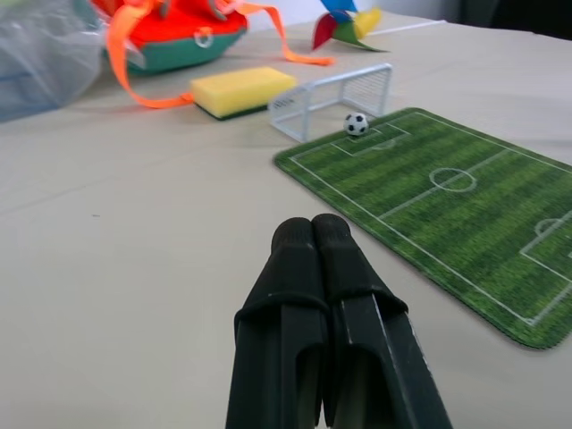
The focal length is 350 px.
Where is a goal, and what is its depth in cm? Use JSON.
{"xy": [333, 97], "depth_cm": 40.1}
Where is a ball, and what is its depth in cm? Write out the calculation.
Position in the image: (355, 122)
Edges: (344, 124), (368, 124)
Apparent size = 368 - 344 = 24 px
Physical size ≈ 2.2 cm
Depth = focal length × physical size / apparent size = 350 × 2.2 / 24 = 32.1 cm
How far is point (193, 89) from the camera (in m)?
0.40
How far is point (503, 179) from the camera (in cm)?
26.8
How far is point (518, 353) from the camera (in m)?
0.16
